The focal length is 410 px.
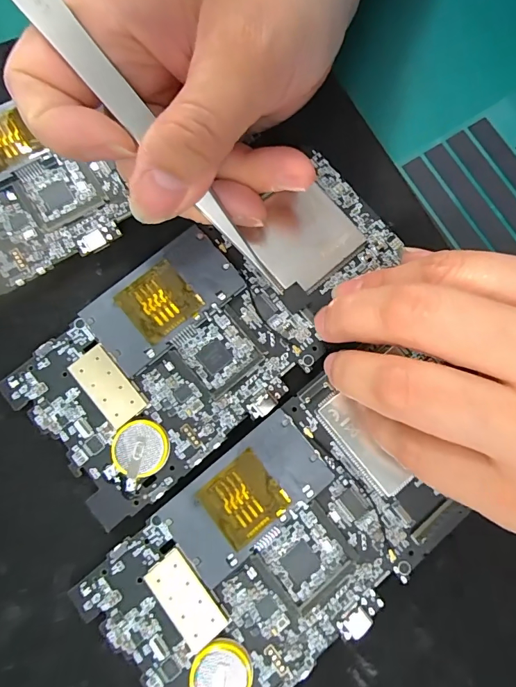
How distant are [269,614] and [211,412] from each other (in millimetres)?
71

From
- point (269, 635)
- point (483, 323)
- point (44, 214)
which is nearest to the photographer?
point (483, 323)

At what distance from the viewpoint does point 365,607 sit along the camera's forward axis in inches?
5.87

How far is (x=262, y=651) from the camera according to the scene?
0.148 m

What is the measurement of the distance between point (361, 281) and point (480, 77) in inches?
5.03

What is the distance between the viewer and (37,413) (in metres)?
0.161

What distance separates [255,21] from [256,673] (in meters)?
0.204

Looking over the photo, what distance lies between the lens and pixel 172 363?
0.539 feet

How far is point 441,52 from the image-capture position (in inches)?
7.36

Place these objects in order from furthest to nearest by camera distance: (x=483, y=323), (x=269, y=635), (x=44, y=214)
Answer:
(x=44, y=214), (x=269, y=635), (x=483, y=323)

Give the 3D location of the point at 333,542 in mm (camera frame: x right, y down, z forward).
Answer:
(27, 71, 153)

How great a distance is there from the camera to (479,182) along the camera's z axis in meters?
0.183

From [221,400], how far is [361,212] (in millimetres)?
97

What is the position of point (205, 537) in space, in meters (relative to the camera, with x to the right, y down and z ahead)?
(-0.018, 0.067, 0.152)

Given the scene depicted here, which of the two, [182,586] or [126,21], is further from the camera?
[182,586]

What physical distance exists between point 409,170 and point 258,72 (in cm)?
10.1

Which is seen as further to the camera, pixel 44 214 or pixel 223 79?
pixel 44 214

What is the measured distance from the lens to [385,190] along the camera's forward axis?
174mm

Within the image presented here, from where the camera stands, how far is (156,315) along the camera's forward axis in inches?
6.41

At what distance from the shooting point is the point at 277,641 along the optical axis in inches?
5.83

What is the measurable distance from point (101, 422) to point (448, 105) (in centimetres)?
20.9

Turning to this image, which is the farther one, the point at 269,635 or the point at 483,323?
the point at 269,635

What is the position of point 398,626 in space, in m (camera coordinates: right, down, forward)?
(0.051, 0.102, 0.156)
